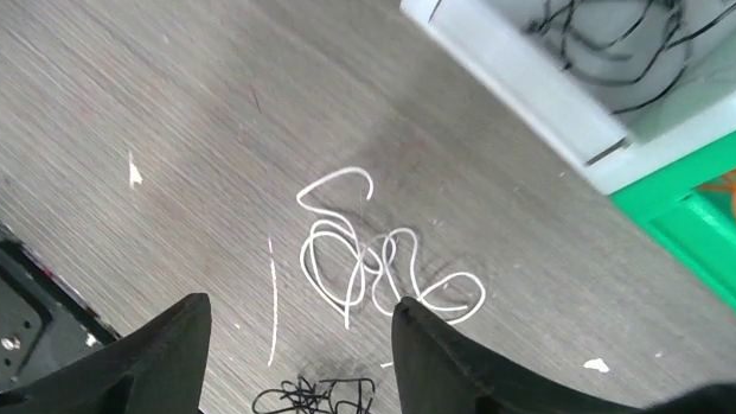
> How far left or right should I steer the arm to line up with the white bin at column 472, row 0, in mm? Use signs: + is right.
+68
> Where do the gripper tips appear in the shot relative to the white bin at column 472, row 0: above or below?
below
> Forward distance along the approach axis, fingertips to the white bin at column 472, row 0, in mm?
119
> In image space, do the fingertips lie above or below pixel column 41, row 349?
above
